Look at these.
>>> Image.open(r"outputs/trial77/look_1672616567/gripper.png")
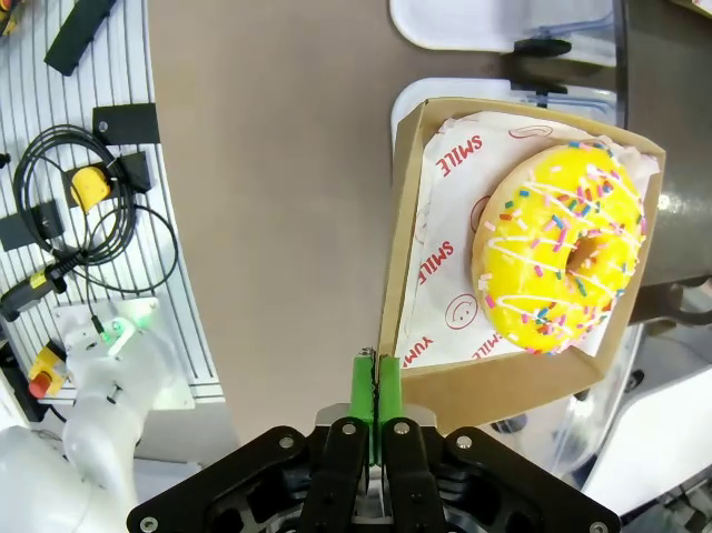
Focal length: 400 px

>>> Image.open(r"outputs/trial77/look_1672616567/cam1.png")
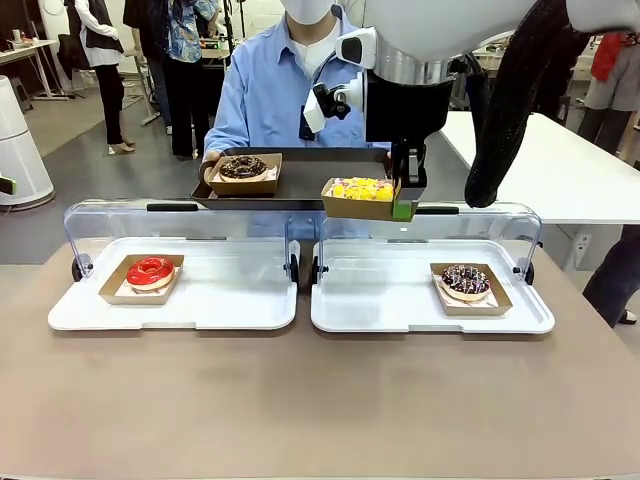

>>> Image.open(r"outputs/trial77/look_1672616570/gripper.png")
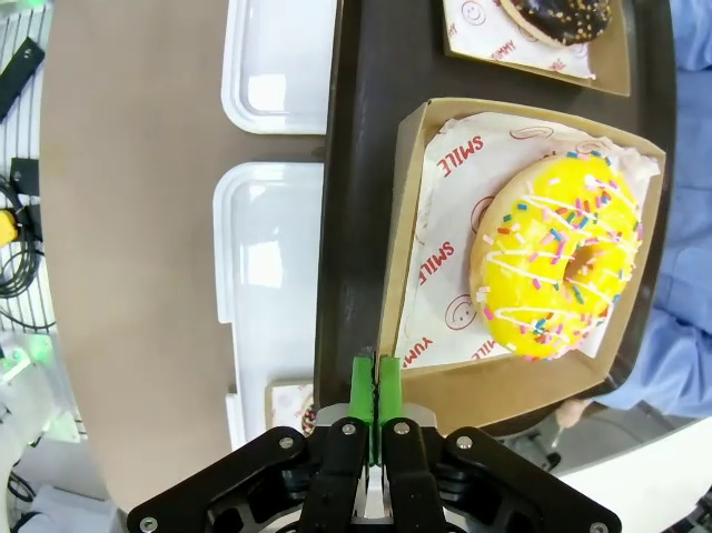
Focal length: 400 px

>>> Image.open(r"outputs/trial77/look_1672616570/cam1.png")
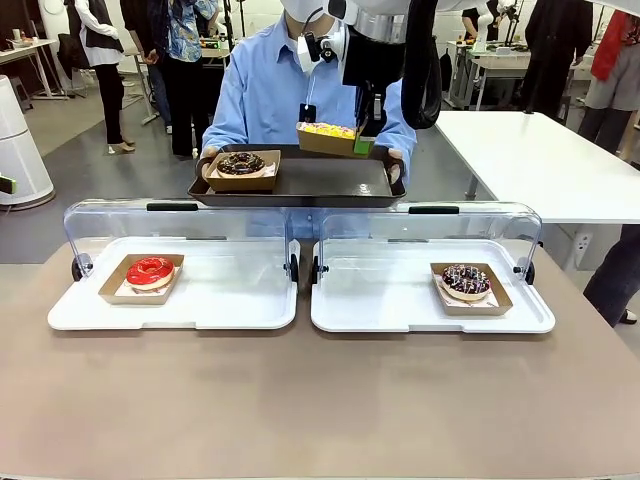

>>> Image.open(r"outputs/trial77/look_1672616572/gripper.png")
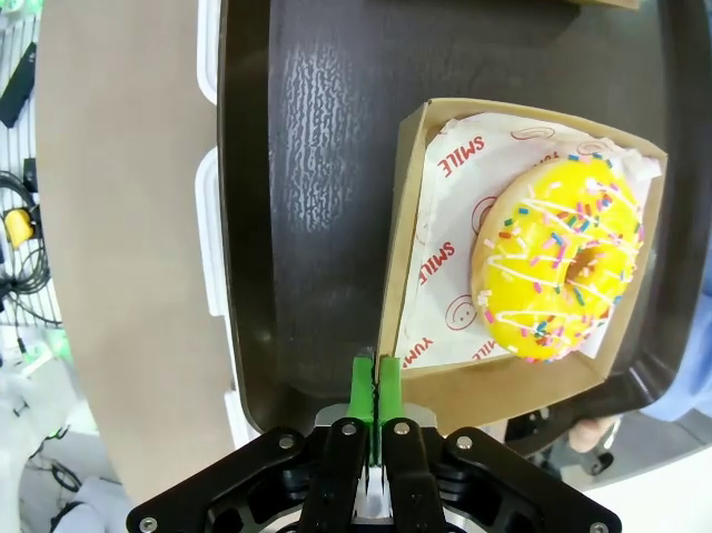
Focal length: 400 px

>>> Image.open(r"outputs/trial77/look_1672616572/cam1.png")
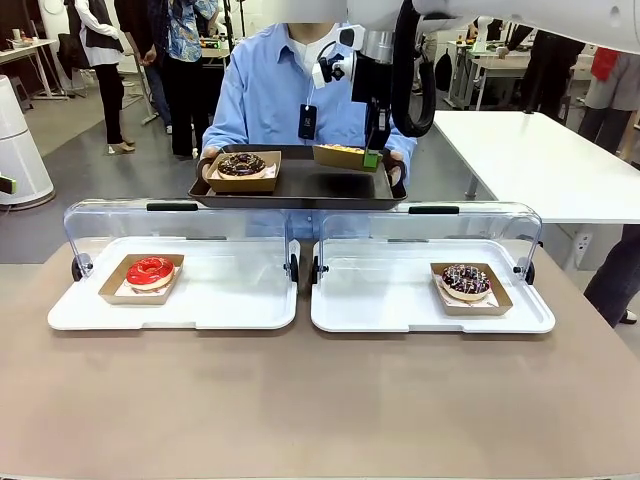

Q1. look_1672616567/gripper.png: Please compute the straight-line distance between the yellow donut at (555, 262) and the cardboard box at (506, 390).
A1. Best guess: 0.096 m.

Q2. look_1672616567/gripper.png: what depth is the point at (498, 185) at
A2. The depth is 0.154 m.

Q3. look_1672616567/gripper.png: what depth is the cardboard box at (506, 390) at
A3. Depth: 0.211 m.

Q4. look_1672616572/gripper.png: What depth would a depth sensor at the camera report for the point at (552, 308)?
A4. The camera is 0.147 m from the point at (552, 308).

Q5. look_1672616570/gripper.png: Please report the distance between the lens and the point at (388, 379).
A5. Estimated at 0.129 m.

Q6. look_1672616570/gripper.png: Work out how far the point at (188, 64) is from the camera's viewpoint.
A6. Maybe 0.379 m.

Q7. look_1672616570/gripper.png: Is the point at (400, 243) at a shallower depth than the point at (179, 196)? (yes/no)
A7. Yes.

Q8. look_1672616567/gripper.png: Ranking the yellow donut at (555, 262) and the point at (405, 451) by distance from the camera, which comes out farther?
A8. Probably the yellow donut at (555, 262).

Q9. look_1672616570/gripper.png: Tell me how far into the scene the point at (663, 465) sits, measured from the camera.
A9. 0.779 m.

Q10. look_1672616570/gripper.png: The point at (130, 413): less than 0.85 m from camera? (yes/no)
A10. Yes.

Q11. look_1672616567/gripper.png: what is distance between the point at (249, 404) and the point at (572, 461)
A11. Just about 0.427 m.

